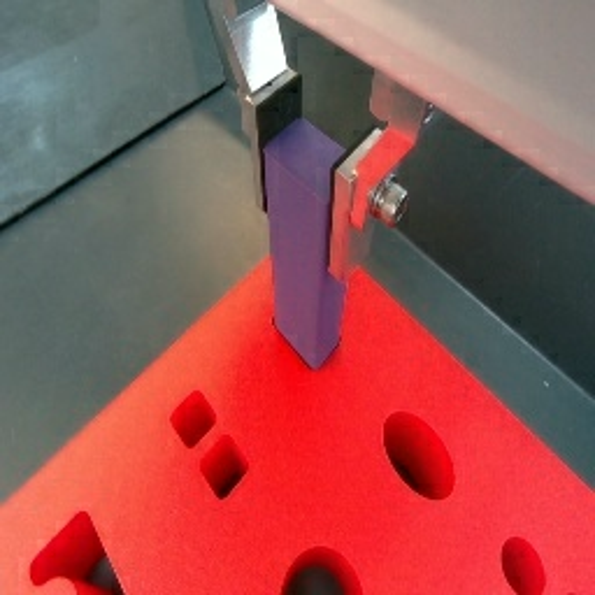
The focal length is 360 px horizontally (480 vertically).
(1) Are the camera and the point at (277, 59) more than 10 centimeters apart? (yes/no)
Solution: yes
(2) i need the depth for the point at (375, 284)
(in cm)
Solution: It's 21.9 centimeters away.
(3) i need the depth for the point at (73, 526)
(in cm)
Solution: 16.2 centimeters, roughly.
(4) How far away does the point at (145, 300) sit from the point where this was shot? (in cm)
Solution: The camera is 27.2 centimeters from the point at (145, 300).
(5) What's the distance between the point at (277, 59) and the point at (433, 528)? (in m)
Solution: ~0.158 meters
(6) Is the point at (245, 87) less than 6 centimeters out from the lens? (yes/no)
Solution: no
